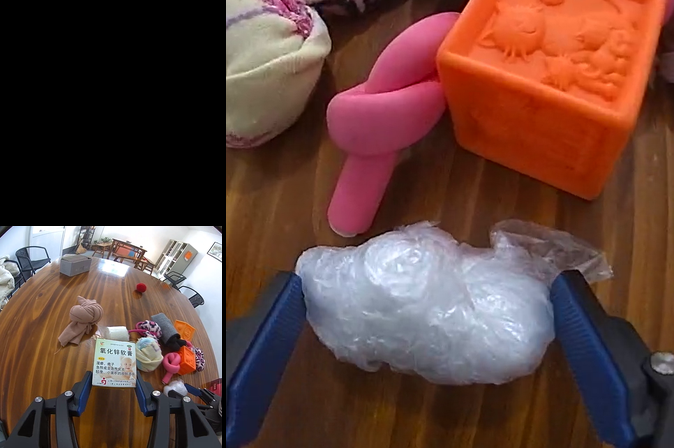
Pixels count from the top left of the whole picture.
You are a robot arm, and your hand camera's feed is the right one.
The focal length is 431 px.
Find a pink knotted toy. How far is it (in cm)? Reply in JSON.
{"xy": [393, 109], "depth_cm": 12.1}
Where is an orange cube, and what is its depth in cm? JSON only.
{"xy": [547, 67], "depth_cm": 10.4}
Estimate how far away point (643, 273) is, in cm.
12.7
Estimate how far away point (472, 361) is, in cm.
9.9
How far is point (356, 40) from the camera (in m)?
0.184
